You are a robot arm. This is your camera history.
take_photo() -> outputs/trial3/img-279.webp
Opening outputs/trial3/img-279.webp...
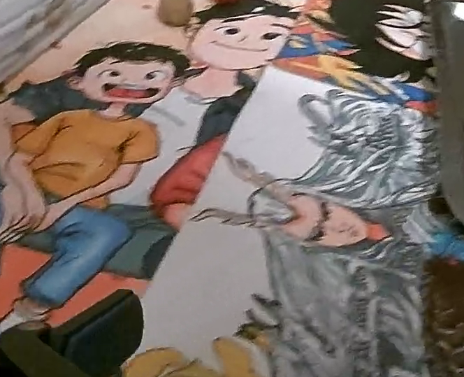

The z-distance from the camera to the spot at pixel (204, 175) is ten inches.
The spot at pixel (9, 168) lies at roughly ten inches from the camera.
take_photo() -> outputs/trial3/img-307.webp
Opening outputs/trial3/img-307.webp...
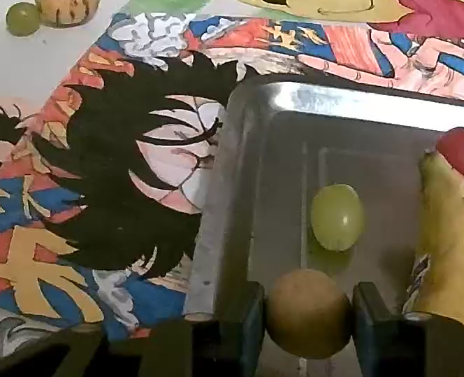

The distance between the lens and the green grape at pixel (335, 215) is eight inches.
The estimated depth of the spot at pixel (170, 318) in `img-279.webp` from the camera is seven inches.
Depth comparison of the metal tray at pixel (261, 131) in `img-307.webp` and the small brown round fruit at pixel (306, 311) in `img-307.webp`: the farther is the metal tray.
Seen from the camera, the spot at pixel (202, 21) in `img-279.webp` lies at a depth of fifteen inches.
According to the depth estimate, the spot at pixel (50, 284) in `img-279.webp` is eight inches from the camera.
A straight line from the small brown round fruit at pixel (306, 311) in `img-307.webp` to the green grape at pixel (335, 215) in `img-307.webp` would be three inches long.
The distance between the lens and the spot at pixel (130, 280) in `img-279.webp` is eight inches.
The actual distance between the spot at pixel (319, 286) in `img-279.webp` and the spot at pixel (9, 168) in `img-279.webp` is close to six inches.
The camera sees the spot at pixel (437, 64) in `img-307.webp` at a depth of thirteen inches.
